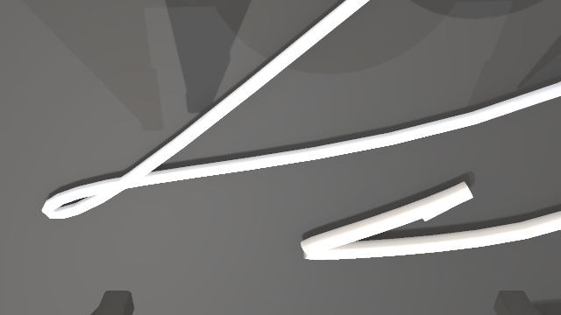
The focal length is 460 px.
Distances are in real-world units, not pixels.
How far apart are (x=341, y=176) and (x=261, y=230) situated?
0.037 meters

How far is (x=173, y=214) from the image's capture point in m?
0.169

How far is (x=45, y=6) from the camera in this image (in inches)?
5.17

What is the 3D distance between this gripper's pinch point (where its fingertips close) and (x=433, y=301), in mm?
97

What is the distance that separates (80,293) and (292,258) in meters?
0.087

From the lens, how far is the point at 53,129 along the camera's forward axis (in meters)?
0.151

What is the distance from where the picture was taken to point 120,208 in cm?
16.7

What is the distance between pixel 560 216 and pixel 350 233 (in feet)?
0.255

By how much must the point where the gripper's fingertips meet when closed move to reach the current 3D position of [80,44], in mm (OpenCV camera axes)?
(-68, -71, 16)

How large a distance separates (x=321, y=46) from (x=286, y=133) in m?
0.031

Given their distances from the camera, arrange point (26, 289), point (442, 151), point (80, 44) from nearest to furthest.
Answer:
point (80, 44)
point (442, 151)
point (26, 289)

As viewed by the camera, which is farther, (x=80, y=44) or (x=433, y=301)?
(x=433, y=301)

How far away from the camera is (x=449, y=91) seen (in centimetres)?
14.9

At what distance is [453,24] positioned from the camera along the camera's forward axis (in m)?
0.138

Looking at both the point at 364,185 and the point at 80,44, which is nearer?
the point at 80,44

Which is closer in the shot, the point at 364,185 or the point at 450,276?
the point at 364,185

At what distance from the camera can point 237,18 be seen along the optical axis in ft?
0.442

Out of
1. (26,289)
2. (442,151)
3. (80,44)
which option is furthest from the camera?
(26,289)

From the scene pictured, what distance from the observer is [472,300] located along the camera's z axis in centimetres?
19.7

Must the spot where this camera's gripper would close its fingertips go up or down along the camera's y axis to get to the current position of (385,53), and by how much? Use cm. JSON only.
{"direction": "up", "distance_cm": 6.9}

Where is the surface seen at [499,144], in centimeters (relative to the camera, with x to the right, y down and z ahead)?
(7.5, -0.4, 15.9)

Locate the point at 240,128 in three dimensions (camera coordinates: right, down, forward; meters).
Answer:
(-0.013, -0.010, 0.153)

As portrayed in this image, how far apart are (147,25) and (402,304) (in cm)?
14.9

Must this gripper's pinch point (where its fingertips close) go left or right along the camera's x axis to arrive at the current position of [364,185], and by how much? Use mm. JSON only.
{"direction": "right", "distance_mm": 21}

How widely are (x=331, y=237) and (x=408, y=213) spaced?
0.029 m

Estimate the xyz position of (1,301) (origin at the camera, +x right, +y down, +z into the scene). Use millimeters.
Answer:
(-113, 58, 188)

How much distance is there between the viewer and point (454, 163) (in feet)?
0.533
